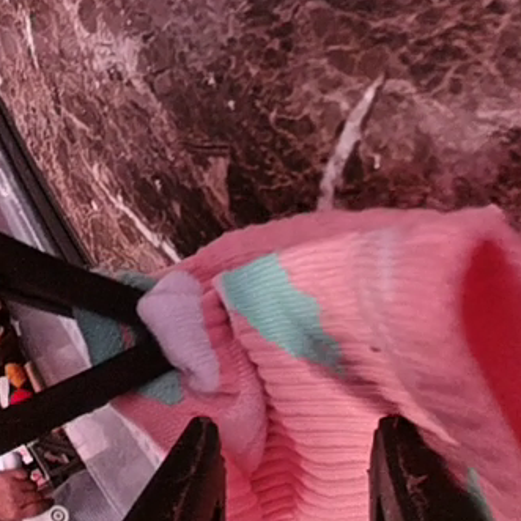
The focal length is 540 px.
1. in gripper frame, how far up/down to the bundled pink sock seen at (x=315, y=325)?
21 mm up.
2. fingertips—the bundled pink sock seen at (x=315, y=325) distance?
Approx. 27 mm.
